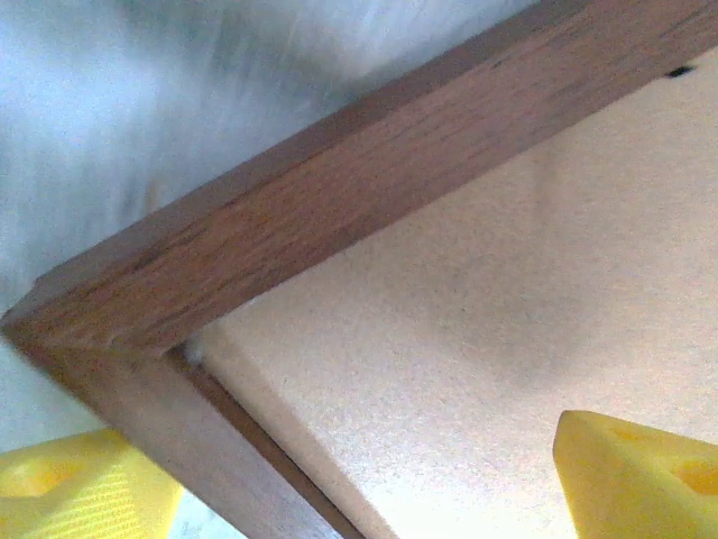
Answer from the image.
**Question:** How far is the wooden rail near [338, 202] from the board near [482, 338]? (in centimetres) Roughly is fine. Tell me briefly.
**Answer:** The wooden rail near [338, 202] and the board near [482, 338] sit about 5 cm from each other.

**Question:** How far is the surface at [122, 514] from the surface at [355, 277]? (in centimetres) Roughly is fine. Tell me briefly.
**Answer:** The surface at [122, 514] and the surface at [355, 277] sit about 6 cm from each other.

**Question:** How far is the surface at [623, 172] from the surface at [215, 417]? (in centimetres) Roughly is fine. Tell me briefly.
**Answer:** The surface at [623, 172] and the surface at [215, 417] sit about 10 cm from each other.

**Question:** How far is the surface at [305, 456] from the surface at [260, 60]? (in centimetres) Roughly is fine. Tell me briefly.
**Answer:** The surface at [305, 456] and the surface at [260, 60] sit about 9 cm from each other.

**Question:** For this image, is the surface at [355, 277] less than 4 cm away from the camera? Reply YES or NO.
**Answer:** NO

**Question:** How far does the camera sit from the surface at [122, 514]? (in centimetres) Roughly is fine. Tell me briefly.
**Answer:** Relative to the camera, the surface at [122, 514] sits at a depth of 7 cm.

